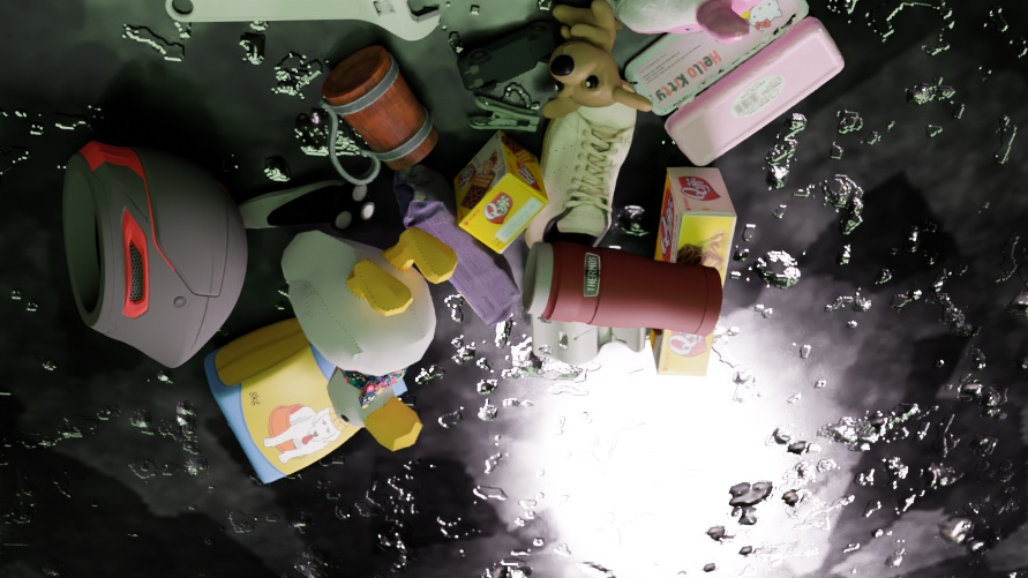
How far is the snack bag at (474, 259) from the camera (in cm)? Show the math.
Endpoints: (398, 170), (508, 320)
Actual span ~ 20.9 cm
Apparent span = sqrt((508 - 398)**2 + (320 - 170)**2) = 186 px
Focal length ~ 1060 px
Depth = focal length * actual span / apparent span = 1060 * 20.9 / 186 = 119.1 cm
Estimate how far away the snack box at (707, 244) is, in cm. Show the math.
Endpoints: (705, 167), (674, 375)
Actual span ~ 24.6 cm
Apparent span = sqrt((705 - 674)**2 + (375 - 167)**2) = 210 px
Depth = focal length * actual span / apparent span = 1060 * 24.6 / 210 = 124.2 cm
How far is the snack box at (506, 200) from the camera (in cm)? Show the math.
Endpoints: (530, 152), (465, 232)
Actual span ~ 11.2 cm
Apparent span = sqrt((530 - 465)**2 + (232 - 152)**2) = 103 px
Depth = focal length * actual span / apparent span = 1060 * 11.2 / 103 = 115.3 cm
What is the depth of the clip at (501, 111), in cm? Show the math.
Endpoints: (469, 116), (537, 130)
Actual span ~ 7.5 cm
Apparent span = sqrt((537 - 469)**2 + (130 - 116)**2) = 69 px
Depth = focal length * actual span / apparent span = 1060 * 7.5 / 69 = 115.2 cm
